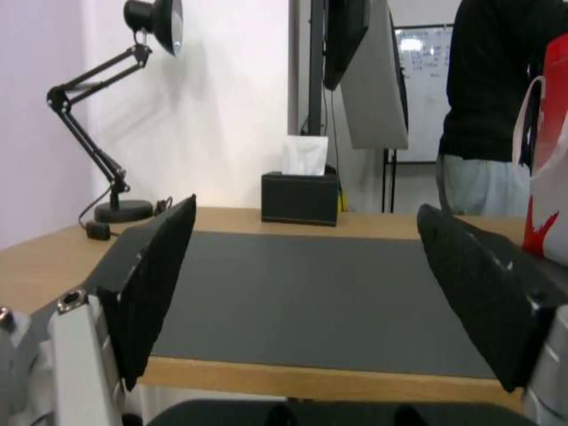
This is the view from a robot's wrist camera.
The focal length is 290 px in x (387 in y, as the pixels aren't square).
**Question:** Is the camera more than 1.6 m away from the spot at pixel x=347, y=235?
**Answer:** no

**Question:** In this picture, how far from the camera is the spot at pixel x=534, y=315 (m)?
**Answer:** 0.072 m

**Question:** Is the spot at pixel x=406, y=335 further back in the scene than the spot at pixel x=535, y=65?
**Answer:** no

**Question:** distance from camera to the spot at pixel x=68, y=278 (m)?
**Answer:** 0.447 m

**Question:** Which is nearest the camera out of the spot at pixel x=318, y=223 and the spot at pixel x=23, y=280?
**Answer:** the spot at pixel x=23, y=280

